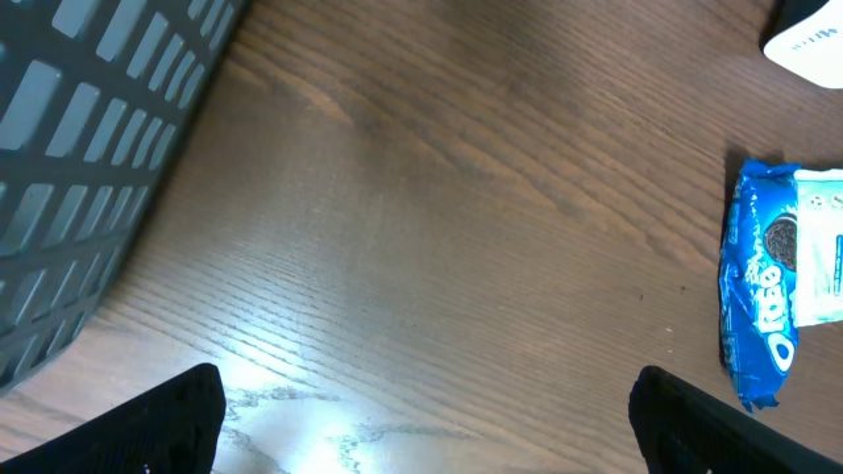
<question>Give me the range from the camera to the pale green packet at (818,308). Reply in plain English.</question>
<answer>The pale green packet sits about 34.5 cm away.</answer>
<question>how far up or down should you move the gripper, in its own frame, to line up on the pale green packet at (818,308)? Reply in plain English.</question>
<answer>Shift 13.1 cm down.</answer>
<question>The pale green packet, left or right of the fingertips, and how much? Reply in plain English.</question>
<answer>Approximately 32.1 cm right.</answer>
